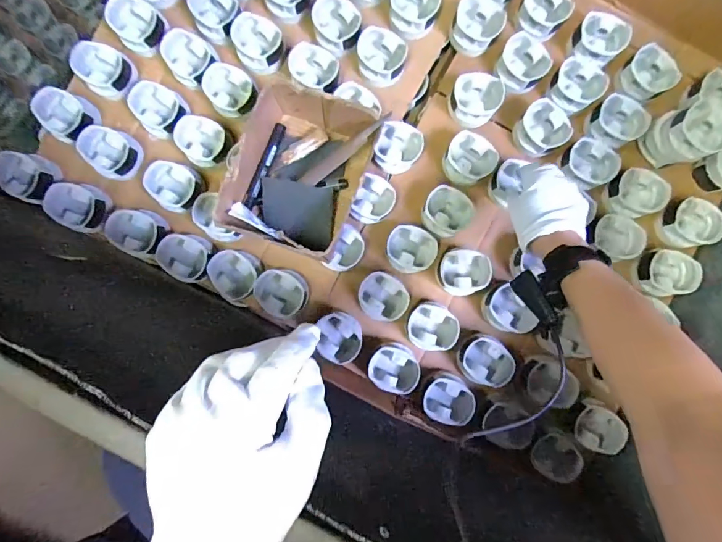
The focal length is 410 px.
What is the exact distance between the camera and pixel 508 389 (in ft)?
2.08

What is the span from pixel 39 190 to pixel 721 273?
1.03 meters

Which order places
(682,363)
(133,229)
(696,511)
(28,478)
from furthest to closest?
(28,478) > (133,229) > (682,363) > (696,511)

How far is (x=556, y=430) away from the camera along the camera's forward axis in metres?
0.61

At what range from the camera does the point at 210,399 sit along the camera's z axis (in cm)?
22.3

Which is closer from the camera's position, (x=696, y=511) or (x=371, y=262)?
(x=696, y=511)

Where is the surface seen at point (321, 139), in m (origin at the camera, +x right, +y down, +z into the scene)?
(-0.057, -0.190, 0.589)

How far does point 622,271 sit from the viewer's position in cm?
64.4

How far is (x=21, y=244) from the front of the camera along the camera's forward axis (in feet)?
2.00

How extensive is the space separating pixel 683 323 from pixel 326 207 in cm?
55.7

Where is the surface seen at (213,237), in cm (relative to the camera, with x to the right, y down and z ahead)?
(-23.0, -5.2, 63.4)

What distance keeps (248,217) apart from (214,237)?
116 millimetres

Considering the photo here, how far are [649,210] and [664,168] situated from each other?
8.4 centimetres

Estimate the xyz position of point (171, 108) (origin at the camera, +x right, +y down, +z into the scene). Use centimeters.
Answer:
(-29.1, -25.0, 62.5)

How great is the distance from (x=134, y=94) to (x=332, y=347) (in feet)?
1.62

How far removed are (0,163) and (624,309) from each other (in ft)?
2.80

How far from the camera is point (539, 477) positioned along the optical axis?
0.59 meters

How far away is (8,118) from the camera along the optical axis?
847 millimetres

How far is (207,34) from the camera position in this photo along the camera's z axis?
64.4 centimetres

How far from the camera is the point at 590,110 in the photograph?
63.8 cm

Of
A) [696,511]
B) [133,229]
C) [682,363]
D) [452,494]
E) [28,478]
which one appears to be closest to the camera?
[696,511]

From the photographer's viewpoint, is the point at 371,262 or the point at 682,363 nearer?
the point at 682,363

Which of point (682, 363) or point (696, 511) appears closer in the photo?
point (696, 511)
